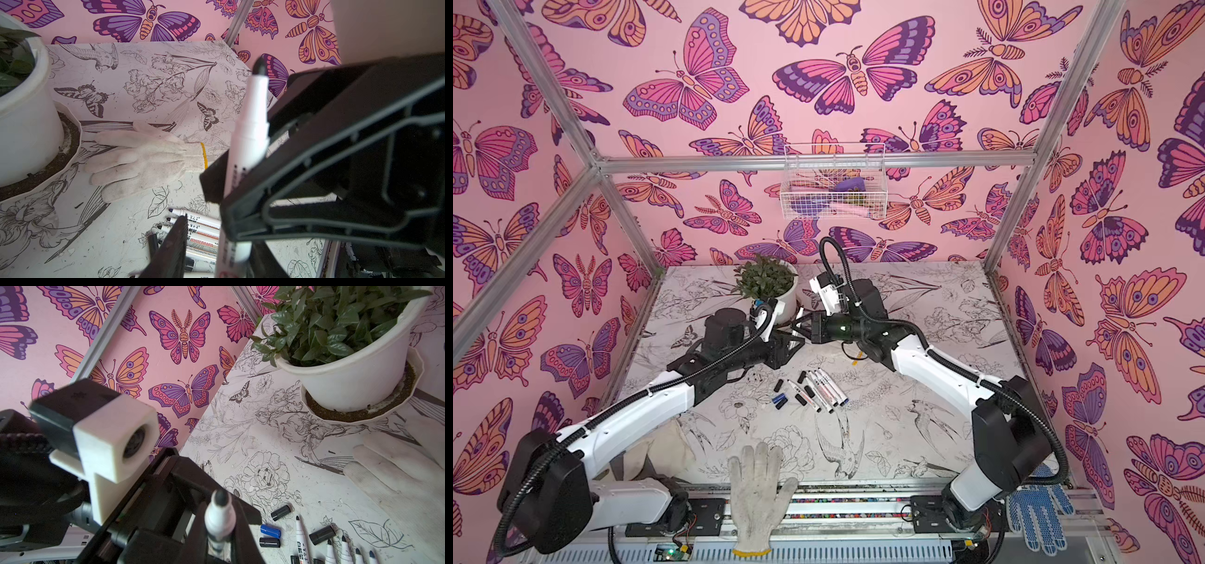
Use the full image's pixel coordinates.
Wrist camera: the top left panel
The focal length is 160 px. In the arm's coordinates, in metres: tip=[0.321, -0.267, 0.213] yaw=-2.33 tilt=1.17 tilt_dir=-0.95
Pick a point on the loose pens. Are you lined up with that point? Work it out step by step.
Loose pens: at (202, 228)
Where the gripper would land, going straight down: (215, 224)
Gap right in the image: about 0.059 m, after correcting for the viewing angle (in raw pixels, the point is left of the landing spot)
Gap up in the image: about 0.029 m, after correcting for the viewing angle (in raw pixels, the point is below the landing spot)
Image right, in the arm's axes = (cos(yaw), sin(yaw)) = (cos(-2.33), sin(-2.33)) = (-0.688, -0.725)
Image up, in the arm's axes = (-sin(yaw), cos(yaw)) = (0.725, -0.688)
Move = gap right * image right + gap up * image up = 0.059 * (-0.688, -0.725) + 0.029 * (0.725, -0.688) = (-0.020, -0.063) m
Target = tip + move = (0.321, -0.267) + (-0.020, -0.063) = (0.301, -0.330) m
Distance to move = sqrt((-0.020)^2 + (-0.063)^2) = 0.066 m
Lined up (within 0.02 m)? 0.066 >= 0.02, so no
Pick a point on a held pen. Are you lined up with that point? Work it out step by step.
Held pen: at (253, 108)
Where the gripper would land, going straight down: (215, 224)
Gap right in the image: about -0.016 m, after correcting for the viewing angle (in raw pixels, the point is right of the landing spot)
Gap up in the image: about 0.021 m
Image right, in the arm's axes = (cos(yaw), sin(yaw)) = (cos(-2.33), sin(-2.33)) = (-0.688, -0.725)
Image up, in the arm's axes = (-sin(yaw), cos(yaw)) = (0.725, -0.688)
Move = gap right * image right + gap up * image up = -0.016 * (-0.688, -0.725) + 0.021 * (0.725, -0.688) = (0.026, -0.003) m
Target = tip + move = (0.321, -0.267) + (0.026, -0.003) = (0.347, -0.270) m
Distance to move = sqrt(0.026^2 + (-0.003)^2) = 0.026 m
Lined up (within 0.02 m)? 0.026 >= 0.02, so no
